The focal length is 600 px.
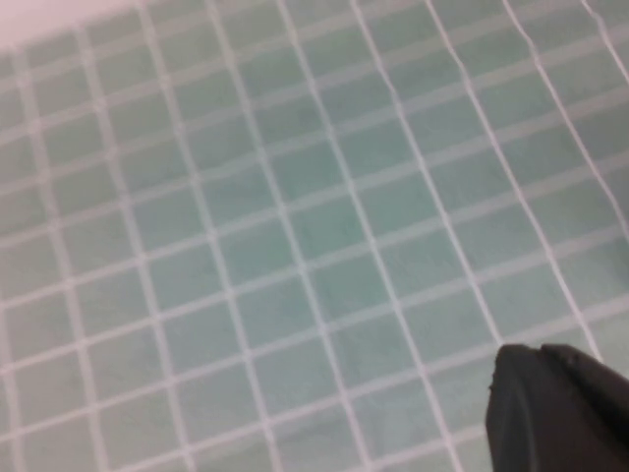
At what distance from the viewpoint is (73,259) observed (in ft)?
1.409

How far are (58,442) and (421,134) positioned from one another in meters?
0.311

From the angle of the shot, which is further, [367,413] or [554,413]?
[367,413]

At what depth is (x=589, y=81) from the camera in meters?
0.397

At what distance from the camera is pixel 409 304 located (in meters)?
0.369

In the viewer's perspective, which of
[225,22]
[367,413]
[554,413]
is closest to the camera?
[554,413]

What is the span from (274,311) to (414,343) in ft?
0.296

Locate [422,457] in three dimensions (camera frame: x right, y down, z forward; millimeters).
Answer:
(59, 122, 340)

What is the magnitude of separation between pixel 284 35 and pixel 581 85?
213 mm

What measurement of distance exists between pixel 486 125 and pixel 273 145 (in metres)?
0.146

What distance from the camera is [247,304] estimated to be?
1.276ft

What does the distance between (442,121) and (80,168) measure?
268 mm

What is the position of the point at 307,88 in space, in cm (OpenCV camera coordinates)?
(-0.7, -11.1, 43.3)

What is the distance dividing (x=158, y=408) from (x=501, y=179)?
26.4 centimetres

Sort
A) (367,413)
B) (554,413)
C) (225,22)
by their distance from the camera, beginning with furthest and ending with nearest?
(225,22)
(367,413)
(554,413)

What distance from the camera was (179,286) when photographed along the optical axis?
403 millimetres

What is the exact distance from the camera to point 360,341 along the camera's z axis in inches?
14.42

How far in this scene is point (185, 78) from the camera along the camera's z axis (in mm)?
457

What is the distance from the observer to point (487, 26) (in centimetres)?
42.5

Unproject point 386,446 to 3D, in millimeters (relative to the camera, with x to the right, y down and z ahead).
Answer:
(40, 118, 345)

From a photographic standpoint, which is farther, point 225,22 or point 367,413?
point 225,22

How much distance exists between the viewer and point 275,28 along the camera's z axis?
0.458 metres
